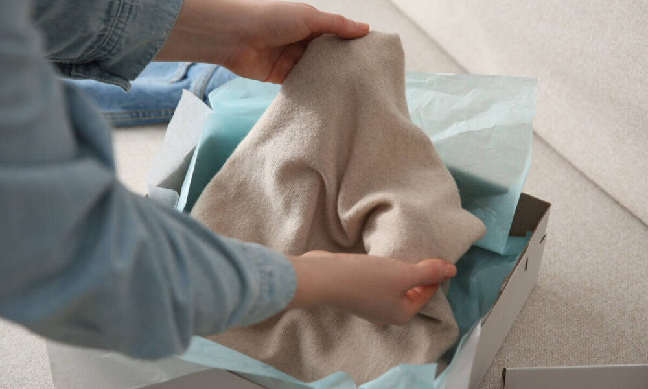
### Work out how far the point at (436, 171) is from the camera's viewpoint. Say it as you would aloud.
forty inches

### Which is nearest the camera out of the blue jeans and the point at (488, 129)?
the point at (488, 129)

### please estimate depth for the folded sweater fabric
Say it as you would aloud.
thirty-nine inches

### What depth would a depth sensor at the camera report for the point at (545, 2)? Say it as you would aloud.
forty-nine inches

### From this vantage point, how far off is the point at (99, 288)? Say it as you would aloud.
twenty-six inches

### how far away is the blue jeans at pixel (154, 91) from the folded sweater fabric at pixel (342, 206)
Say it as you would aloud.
twenty-two inches

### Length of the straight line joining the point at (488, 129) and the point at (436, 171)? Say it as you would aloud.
five inches

